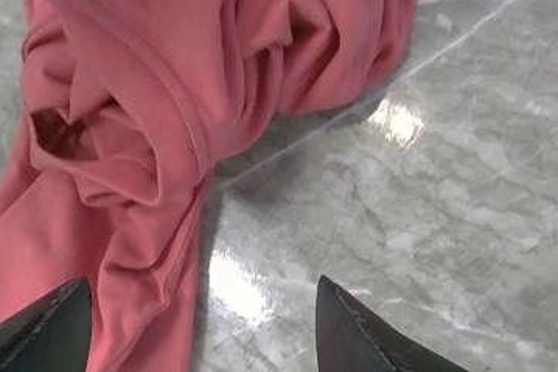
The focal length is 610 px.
The forward distance from the fingertips along the tool axis to the pink cloth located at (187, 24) is 13.9 centimeters.
Laterally, the pink cloth lies away from the gripper tips by 1.0 centimeters to the left.
